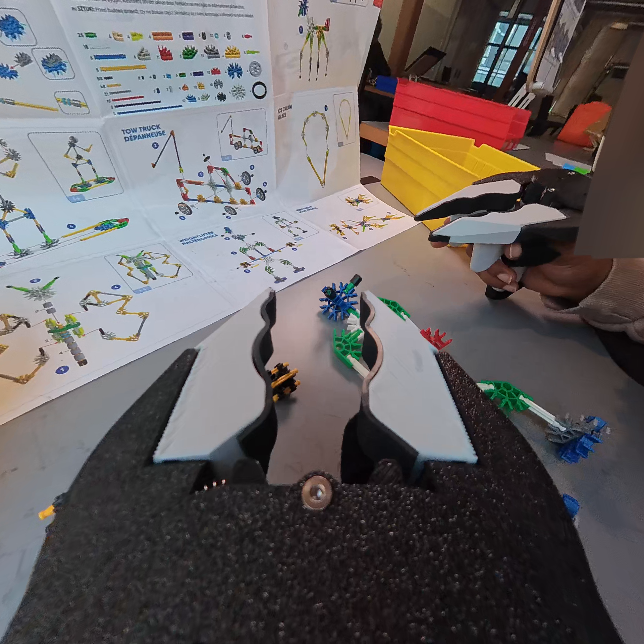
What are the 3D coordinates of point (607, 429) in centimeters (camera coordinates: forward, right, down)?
(18.0, 19.0, 7.1)

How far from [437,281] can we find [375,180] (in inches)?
14.41

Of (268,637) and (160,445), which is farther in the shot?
(160,445)

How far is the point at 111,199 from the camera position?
296 mm

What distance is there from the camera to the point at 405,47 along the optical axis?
312.3cm

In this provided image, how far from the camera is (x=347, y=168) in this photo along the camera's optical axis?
1.580ft

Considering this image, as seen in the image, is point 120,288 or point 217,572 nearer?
point 217,572

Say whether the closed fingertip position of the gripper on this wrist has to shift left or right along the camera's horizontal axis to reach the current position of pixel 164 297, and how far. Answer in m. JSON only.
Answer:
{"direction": "left", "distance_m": 0.142}

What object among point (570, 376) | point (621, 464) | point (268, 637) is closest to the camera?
point (268, 637)

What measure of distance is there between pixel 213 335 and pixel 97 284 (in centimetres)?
21.3

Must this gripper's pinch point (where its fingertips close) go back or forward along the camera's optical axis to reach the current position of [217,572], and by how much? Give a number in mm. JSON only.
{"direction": "back", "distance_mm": 110}

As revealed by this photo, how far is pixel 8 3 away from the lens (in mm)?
179

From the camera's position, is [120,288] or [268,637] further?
[120,288]

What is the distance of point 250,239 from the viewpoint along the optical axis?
34.0 cm

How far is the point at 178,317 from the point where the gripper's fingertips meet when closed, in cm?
14.7

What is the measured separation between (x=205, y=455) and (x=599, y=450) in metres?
0.293

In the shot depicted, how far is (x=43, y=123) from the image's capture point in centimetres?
22.7

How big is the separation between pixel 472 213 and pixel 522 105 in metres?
1.073

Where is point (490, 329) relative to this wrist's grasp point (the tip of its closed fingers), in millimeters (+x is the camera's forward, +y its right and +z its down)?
(143, 184, 23)

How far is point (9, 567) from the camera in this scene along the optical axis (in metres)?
0.117

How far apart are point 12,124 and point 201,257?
0.167 meters

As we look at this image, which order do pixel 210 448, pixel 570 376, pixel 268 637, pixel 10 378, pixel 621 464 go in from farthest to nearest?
1. pixel 570 376
2. pixel 621 464
3. pixel 10 378
4. pixel 210 448
5. pixel 268 637

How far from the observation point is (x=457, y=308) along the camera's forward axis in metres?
0.315

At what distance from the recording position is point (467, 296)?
1.100 ft

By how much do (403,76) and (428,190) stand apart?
3.384 m

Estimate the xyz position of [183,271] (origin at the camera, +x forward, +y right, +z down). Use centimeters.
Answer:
(27.3, -13.9, -5.1)

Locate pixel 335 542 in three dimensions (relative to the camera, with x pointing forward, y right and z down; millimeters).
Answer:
(46, 2, 37)
